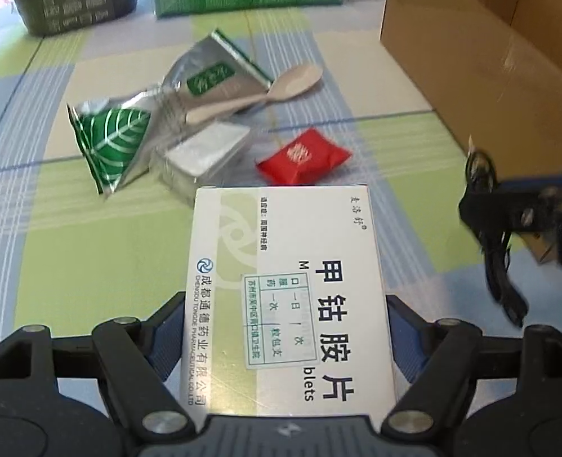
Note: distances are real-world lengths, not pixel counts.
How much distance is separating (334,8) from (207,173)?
1.248 ft

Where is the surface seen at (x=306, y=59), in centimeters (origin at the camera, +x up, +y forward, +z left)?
(18.6, 43.8, -2.8)

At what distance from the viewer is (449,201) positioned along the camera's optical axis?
322mm

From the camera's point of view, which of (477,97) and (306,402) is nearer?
(306,402)

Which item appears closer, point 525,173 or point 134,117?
point 525,173

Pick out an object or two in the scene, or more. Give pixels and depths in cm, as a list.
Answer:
- silver foil block (207,156): 29.6 cm
- pale spoon (273,94): 38.6 cm
- white medicine box (291,292): 13.9 cm
- red sachet (304,156): 31.8 cm
- checked tablecloth (16,190): 31.1 cm
- open cardboard carton (511,66): 26.1 cm

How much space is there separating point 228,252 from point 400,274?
167mm

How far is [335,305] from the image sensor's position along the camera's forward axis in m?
0.14

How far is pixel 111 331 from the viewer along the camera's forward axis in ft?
0.31

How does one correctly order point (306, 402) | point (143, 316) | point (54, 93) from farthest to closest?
point (54, 93) > point (143, 316) > point (306, 402)

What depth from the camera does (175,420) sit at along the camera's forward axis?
0.06 meters

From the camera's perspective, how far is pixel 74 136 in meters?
0.35

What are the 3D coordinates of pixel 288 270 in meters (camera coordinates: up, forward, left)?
(-0.014, 0.143, -0.002)

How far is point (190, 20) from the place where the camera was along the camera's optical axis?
49.0cm

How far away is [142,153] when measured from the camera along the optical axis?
0.32m

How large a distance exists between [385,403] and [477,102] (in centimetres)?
28.6

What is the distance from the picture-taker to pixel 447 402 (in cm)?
6.7

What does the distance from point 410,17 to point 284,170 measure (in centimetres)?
23.2
